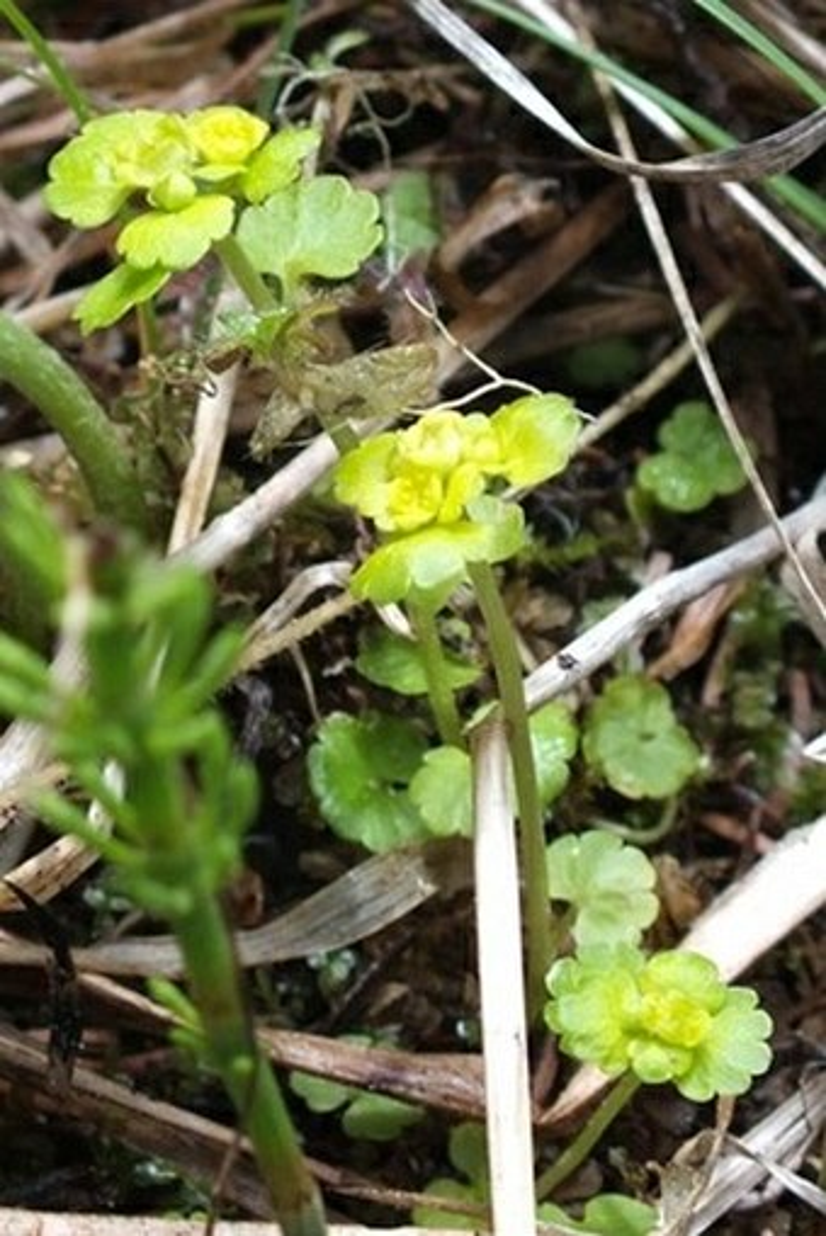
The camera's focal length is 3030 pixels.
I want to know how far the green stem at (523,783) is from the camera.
28.6 centimetres

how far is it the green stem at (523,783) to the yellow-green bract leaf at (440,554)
2.9 centimetres

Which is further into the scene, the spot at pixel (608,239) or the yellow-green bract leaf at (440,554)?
the spot at pixel (608,239)

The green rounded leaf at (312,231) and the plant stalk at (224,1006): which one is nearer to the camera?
the plant stalk

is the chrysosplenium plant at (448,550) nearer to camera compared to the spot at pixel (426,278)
yes

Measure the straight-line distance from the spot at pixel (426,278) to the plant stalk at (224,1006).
15.4 centimetres

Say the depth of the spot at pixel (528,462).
27.4 centimetres

